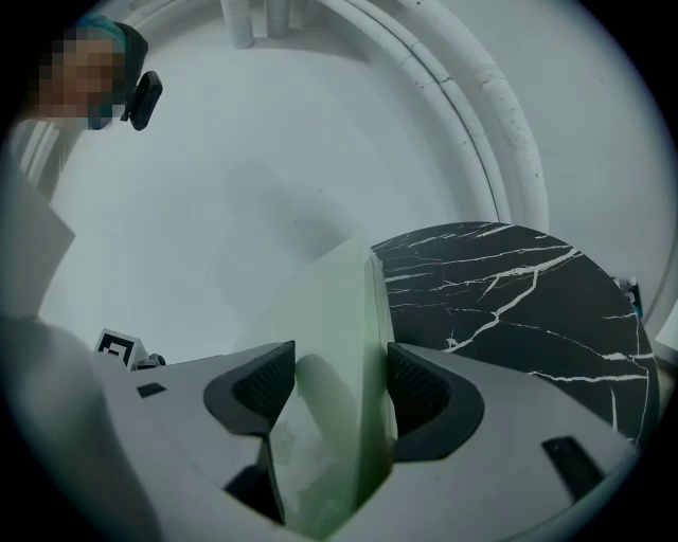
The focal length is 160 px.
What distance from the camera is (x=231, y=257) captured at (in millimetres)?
538

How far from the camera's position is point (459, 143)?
0.353m

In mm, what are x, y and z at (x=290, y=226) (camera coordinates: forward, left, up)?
(570, 181, 159)

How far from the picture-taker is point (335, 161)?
55.7 centimetres

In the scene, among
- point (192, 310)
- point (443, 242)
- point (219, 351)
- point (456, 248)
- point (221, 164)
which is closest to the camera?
point (456, 248)

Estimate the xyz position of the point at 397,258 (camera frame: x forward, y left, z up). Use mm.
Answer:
(377, -142, 24)

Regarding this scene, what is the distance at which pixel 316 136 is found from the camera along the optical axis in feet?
1.697

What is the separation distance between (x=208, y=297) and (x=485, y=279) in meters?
0.824

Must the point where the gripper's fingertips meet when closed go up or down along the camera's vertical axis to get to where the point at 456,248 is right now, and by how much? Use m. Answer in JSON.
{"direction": "up", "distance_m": 0.092}

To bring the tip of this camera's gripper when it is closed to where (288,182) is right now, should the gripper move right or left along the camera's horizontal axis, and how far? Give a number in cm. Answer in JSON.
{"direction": "left", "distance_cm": 18.1}

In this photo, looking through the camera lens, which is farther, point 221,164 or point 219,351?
point 219,351

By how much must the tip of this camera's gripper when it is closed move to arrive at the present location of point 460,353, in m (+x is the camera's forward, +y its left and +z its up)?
(0.020, -0.128, -0.032)

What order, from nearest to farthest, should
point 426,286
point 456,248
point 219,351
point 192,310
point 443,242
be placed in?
point 426,286 → point 456,248 → point 443,242 → point 192,310 → point 219,351

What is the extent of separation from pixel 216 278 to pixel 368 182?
71.8cm

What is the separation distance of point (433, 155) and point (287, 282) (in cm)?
91.3

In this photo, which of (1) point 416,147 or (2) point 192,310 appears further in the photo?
(1) point 416,147

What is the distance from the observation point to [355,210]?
0.614 m

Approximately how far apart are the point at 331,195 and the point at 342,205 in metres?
0.061

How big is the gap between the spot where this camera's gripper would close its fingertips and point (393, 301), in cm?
18.4

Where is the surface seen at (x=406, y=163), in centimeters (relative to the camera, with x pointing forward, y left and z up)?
(62.1, -30.4, 47.9)

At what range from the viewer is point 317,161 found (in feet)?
1.777

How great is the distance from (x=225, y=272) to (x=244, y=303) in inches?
5.62

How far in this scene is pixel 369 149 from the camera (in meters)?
0.574

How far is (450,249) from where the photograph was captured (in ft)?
0.905

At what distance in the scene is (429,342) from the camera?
0.161 metres

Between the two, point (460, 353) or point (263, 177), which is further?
point (263, 177)

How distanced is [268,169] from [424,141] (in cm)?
74.1
